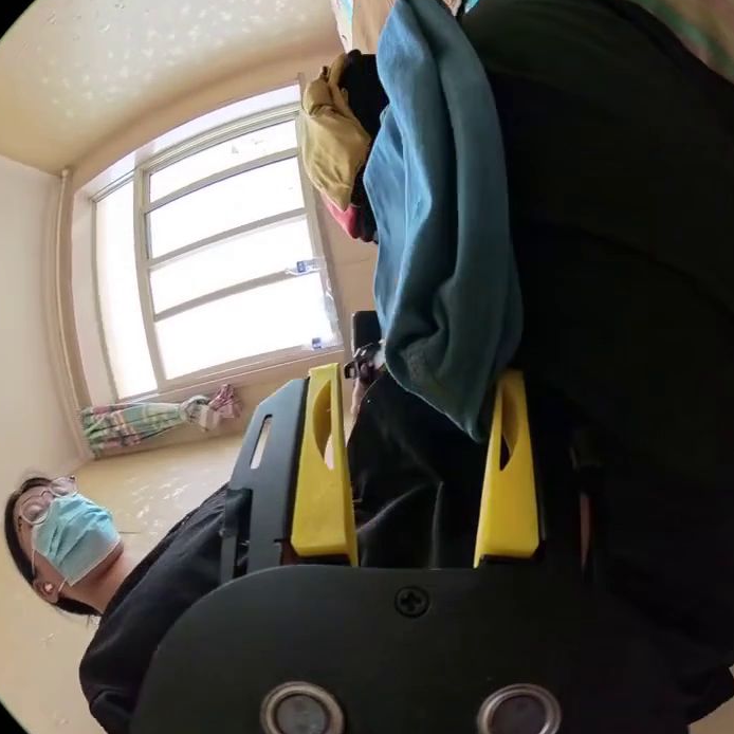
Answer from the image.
Tell me how far into the scene the surface at <190, 318> sits, measured from the camera.
A. 1.9 meters
B. 1.1 meters
-> A
What's the range from the camera to the surface at <334, 325>?
A. 1.8 meters
B. 0.6 meters
C. 0.3 meters
D. 1.0 meters
-> A
For the log: distance between the surface at <334, 325> and the surface at <153, 278>?
A. 0.3 meters
B. 0.5 meters
C. 1.5 meters
D. 0.8 meters
-> C
